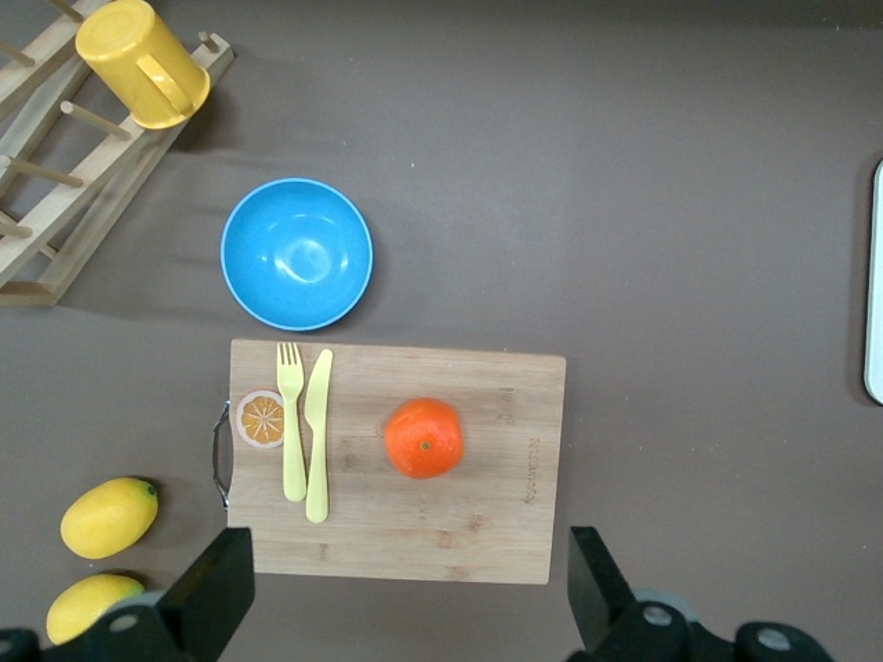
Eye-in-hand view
Suppose the planner flips the frame vertically. Which side, left or right, holds the plate at x=295, y=242?
left

Which side of the frame, left or right, is free of the plate at x=295, y=242?
right

